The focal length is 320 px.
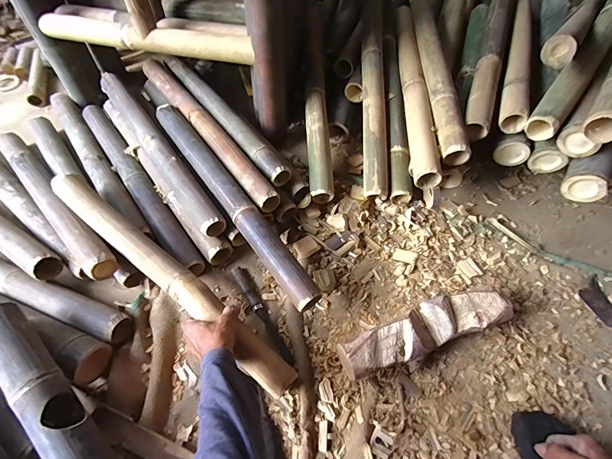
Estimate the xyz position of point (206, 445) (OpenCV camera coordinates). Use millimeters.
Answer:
(-111, 243, 360)

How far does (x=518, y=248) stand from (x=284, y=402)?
58.5 centimetres

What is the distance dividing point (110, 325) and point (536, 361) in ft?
2.62

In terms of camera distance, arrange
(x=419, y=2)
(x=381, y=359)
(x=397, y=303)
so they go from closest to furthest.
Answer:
1. (x=381, y=359)
2. (x=397, y=303)
3. (x=419, y=2)

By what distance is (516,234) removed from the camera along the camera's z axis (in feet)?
2.30

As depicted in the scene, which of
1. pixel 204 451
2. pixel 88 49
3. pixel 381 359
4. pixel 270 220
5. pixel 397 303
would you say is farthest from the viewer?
pixel 88 49

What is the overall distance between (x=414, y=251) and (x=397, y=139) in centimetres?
28.0

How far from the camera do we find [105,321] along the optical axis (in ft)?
2.03

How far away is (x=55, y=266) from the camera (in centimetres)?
68.5

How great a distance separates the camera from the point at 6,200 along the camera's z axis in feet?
2.60

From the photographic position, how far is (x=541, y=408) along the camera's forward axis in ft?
1.73

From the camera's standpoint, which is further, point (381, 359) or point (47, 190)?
point (47, 190)

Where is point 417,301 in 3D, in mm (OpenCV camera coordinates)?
(229, 147, 639)

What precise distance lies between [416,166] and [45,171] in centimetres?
89.9

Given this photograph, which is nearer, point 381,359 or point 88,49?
point 381,359

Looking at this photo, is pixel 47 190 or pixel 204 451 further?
pixel 47 190

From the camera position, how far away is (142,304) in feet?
2.23

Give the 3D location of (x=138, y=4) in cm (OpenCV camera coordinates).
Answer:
(-37.4, -50.3, 74.7)

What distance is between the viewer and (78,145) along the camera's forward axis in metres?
0.89

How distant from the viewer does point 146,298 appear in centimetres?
68.8

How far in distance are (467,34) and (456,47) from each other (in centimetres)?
9.1

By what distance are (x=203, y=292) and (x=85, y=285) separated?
0.31 metres

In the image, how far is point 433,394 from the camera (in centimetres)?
55.4
